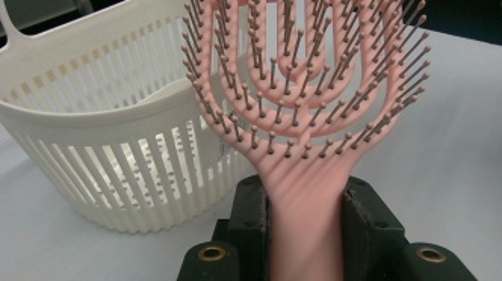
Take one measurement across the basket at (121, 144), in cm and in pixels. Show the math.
Real span ≈ 13.3 cm
Opposite edges: (69, 24), (151, 231)
Apparent span = sqrt((151 - 69)^2 + (231 - 24)^2) = 223 px
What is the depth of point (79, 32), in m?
0.198
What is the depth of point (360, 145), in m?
0.082
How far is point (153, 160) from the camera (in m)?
0.166
